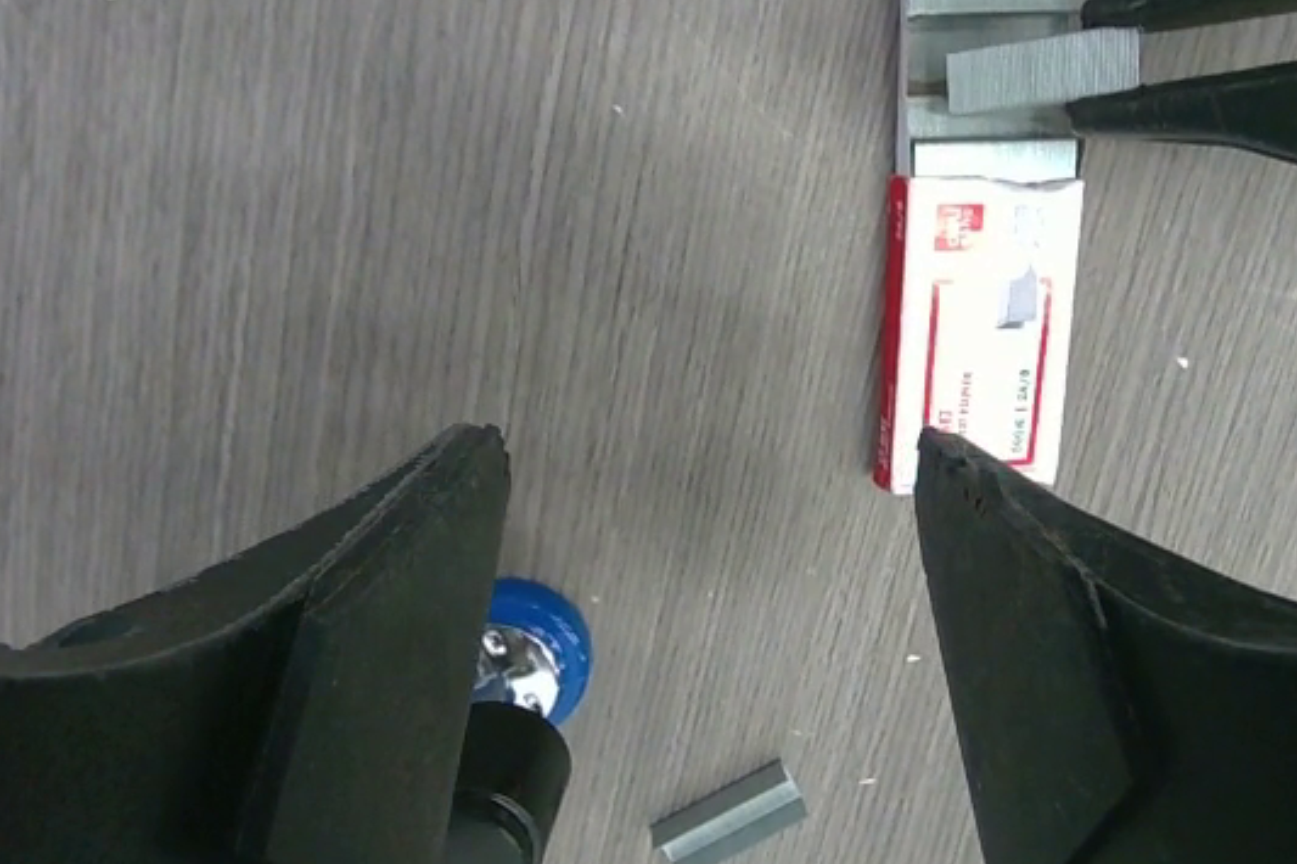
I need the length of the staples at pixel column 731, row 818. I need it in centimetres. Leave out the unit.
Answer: 3.7
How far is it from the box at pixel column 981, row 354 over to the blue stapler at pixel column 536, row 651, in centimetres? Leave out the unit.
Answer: 11.4
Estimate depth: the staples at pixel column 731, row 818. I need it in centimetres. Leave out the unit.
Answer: 23.1
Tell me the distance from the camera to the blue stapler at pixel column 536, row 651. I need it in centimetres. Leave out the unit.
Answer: 20.3
